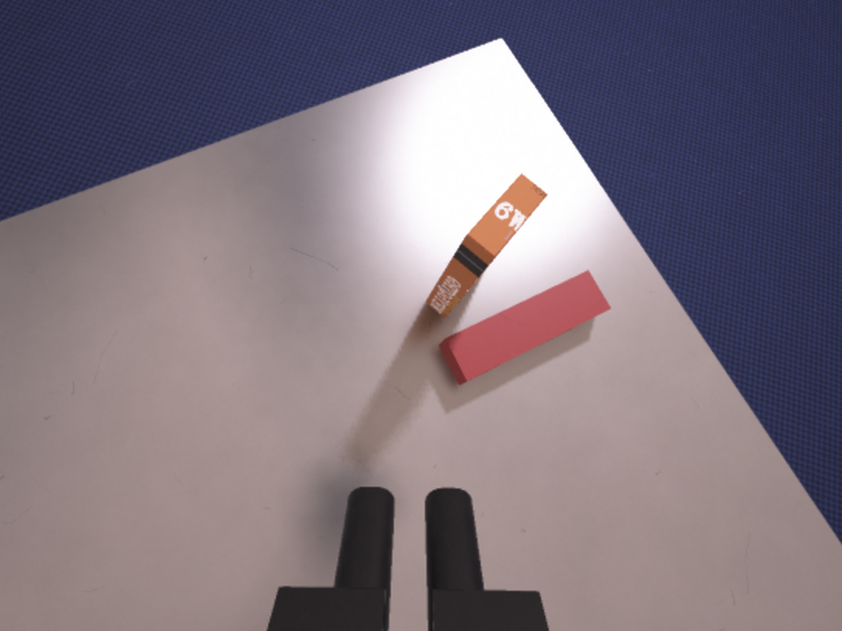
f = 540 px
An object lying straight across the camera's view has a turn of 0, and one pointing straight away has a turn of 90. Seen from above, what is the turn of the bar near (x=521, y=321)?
~27°.
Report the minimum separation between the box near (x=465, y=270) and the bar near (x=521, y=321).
~1.5 cm.
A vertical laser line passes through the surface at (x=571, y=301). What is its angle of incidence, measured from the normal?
~0°.
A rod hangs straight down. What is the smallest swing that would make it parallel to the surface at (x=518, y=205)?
~90°.
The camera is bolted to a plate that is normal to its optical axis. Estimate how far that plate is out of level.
~16°.
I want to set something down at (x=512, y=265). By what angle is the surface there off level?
~0°.
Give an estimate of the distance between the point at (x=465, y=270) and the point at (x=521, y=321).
~8.7 cm.
